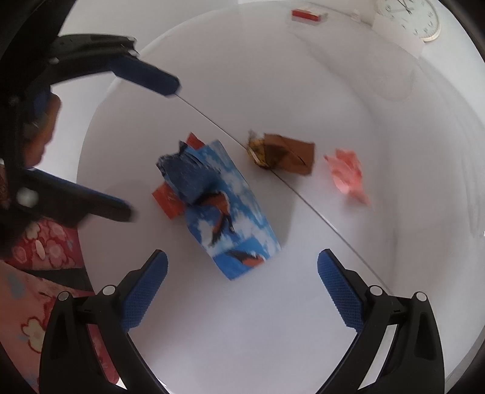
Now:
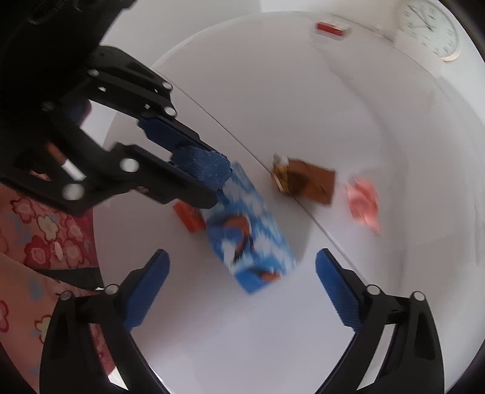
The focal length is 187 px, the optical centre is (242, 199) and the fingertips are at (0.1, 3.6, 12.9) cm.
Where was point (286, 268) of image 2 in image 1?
[269, 250]
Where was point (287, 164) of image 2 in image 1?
[262, 137]
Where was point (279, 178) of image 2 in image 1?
[254, 152]
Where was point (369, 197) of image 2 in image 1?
[352, 165]
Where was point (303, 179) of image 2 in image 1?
[280, 151]
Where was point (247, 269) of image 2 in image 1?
[226, 252]
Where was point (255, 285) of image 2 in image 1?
[238, 271]
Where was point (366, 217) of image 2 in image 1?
[350, 185]
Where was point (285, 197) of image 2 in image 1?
[263, 171]
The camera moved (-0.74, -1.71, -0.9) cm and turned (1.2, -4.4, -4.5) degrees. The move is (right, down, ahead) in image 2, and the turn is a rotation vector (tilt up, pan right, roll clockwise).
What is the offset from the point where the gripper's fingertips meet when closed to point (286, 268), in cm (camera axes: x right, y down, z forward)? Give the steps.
Same point in image 1: (269, 250)
Lens distortion: too large to triangulate
Estimated depth ≈ 14.1 cm
Right of the camera ≈ 3.5 cm
Down from the camera ≈ 5.5 cm
From the fingertips = (right, down, depth) − fingertips = (3.5, 5.5, 14.1) − (0.1, 3.6, 12.9) = (3.4, 1.9, 1.2) cm
Between the fingers? no
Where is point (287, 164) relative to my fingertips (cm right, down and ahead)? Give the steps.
Same point in image 1: (262, 137)
Lens distortion: small
With the camera's turn undone = (262, 137) rotated by (-1.2, 4.4, 4.5) degrees = (281, 143)
Parallax in y = 143 − 164 = -21 px
Pixels from centre = 143 − 199 = -56 px
Depth = (focal length × move down − pixels from centre × move ahead) ÷ parallax = (187 × (-1.71) − (-56) × (-0.9)) ÷ (-21) = (-319.77 − 50.4) ÷ (-21) = -370.17 ÷ (-21) = 17.6 cm
Right of the camera = (x − centre x) × depth ÷ focal length = (287 − 242) × 17.6 ÷ 187 = 4.2 cm
Down from the camera = (y − centre y) × depth ÷ focal length = (164 − 199) × 17.6 ÷ 187 = -3.3 cm
From the fingertips = (right, down, depth) − fingertips = (4.2, -3.3, 17.6) − (0.1, 3.6, 12.9) = (4.1, -6.9, 4.7) cm
Between the fingers? no
